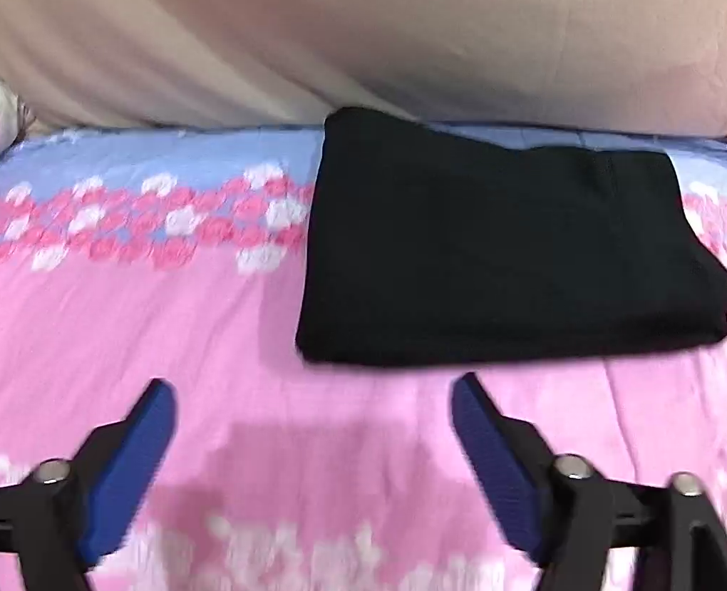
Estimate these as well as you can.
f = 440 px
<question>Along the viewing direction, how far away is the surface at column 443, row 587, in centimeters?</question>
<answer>About 16.4 centimeters.</answer>
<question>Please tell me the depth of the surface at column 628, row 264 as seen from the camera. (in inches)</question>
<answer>About 9.5 inches.</answer>
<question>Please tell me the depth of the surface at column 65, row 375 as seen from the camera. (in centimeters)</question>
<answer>About 22.8 centimeters.</answer>
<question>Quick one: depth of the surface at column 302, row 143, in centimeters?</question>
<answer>About 41.4 centimeters.</answer>
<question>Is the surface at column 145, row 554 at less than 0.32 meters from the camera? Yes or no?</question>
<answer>Yes.</answer>
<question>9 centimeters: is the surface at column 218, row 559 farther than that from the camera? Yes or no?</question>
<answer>Yes.</answer>
